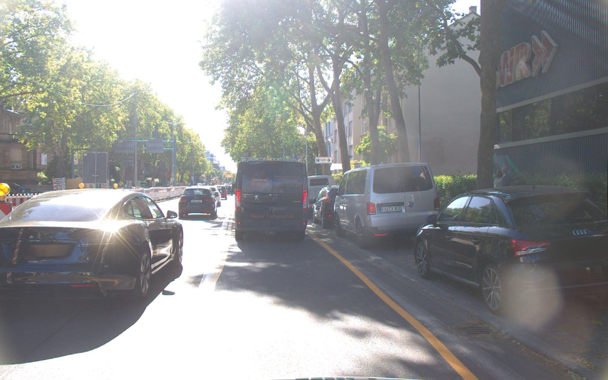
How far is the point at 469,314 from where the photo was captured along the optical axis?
6264 millimetres

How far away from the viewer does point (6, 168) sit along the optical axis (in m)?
60.4

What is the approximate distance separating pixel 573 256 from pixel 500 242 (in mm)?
784

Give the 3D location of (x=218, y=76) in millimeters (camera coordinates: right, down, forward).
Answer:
(-6395, -7393, 35977)

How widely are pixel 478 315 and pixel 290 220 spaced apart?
797 centimetres

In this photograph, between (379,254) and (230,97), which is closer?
(379,254)

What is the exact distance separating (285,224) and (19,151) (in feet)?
195

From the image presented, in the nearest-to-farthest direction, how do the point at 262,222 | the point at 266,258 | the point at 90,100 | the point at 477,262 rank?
the point at 477,262, the point at 266,258, the point at 262,222, the point at 90,100

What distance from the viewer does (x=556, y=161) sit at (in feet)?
69.6

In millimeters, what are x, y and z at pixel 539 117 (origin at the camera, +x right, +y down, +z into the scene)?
(10116, -2908, 22412)

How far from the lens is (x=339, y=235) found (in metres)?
15.5

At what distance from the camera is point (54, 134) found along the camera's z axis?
54.1 meters

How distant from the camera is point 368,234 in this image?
1193 centimetres

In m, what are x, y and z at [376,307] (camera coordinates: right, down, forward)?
(0.86, 1.47, 6.51)

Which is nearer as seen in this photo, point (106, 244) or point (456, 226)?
point (106, 244)

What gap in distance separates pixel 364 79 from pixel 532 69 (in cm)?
756

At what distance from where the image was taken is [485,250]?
6221mm

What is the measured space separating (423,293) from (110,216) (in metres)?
4.42

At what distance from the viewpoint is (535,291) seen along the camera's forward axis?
5584 millimetres

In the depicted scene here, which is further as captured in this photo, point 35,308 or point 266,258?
point 266,258

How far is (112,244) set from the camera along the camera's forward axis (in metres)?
5.91

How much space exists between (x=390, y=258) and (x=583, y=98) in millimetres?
13394

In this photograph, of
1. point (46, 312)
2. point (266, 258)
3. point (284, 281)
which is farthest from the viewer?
point (266, 258)
